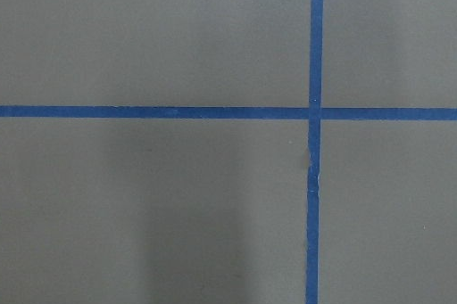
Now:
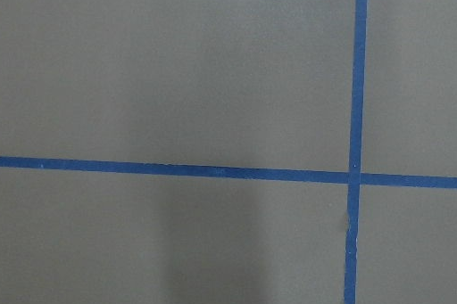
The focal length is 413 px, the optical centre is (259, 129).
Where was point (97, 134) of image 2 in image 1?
[44, 77]
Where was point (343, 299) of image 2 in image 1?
[306, 240]
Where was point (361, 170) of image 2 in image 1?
[322, 105]
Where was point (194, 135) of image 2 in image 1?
[145, 75]
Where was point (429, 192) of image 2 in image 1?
[393, 124]
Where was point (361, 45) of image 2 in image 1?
out of view
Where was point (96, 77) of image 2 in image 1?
[41, 17]
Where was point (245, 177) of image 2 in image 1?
[200, 117]
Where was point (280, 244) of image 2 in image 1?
[239, 185]
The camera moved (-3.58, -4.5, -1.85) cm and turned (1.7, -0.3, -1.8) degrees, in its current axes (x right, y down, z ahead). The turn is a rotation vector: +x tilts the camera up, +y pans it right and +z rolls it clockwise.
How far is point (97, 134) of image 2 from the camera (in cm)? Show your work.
Same point in image 1: (44, 77)
Lens distortion: small
Corrected for the turn = (44, 77) rotated by (-1.7, 0.3, 1.8) degrees = (49, 83)
Shift in y = 83 − 134 = -51 px
Pixels from centre = 83 − 129 = -46 px
Depth = (focal length × move down − pixels from centre × move ahead) ÷ shift = (413 × (-4.5) − (-46) × (-1.85)) ÷ (-51) = (-1858.5 − 85.1) ÷ (-51) = -1943.6 ÷ (-51) = 38.1 cm
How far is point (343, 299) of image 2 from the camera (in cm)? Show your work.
Same point in image 1: (306, 240)
Lens distortion: small
Corrected for the turn = (306, 240) rotated by (-1.7, 0.3, 1.8) degrees = (305, 255)
Shift in y = 255 − 299 = -44 px
Pixels from centre = 255 − 129 = 126 px
Depth = (focal length × move down − pixels from centre × move ahead) ÷ shift = (413 × (-4.5) − 126 × (-1.85)) ÷ (-44) = (-1858.5 − (-233.1)) ÷ (-44) = -1625.4 ÷ (-44) = 36.9 cm
